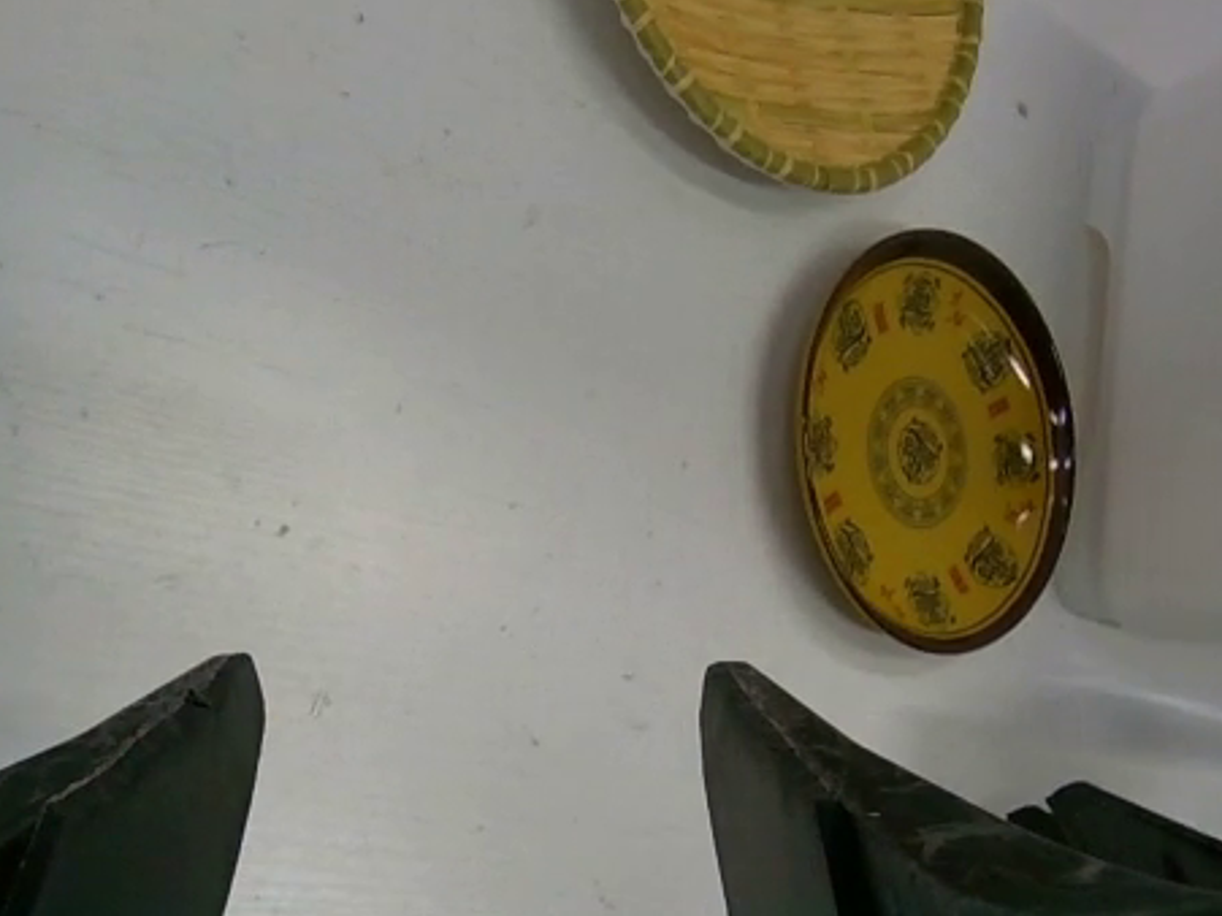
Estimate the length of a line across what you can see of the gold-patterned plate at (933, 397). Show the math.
Actual size ≈ 15.0 cm
Opposite edges: (936, 231), (936, 651)
Apparent size = 651 − 231 = 420 px
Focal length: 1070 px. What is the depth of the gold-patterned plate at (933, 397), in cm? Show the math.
Depth = focal length × actual size / apparent size = 1070 × 15.0 / 420 = 38.2 cm
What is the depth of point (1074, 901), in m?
0.07
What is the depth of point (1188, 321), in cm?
39.9
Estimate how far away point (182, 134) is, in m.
0.26
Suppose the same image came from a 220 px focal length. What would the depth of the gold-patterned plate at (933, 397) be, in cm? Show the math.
Depth = focal length × actual size / apparent size = 220 × 15.0 / 420 = 7.9 cm
